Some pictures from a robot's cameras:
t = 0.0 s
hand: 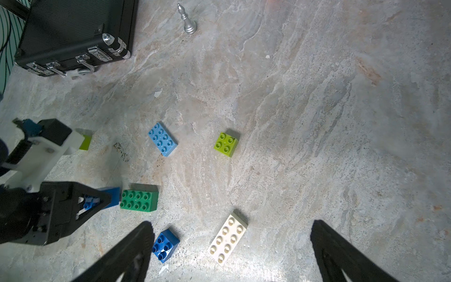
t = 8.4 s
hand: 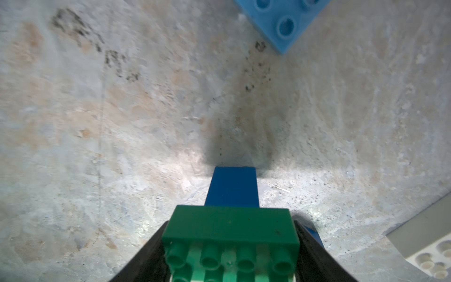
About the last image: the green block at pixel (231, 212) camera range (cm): 7.8
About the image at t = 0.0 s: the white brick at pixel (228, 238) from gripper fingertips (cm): 19.1
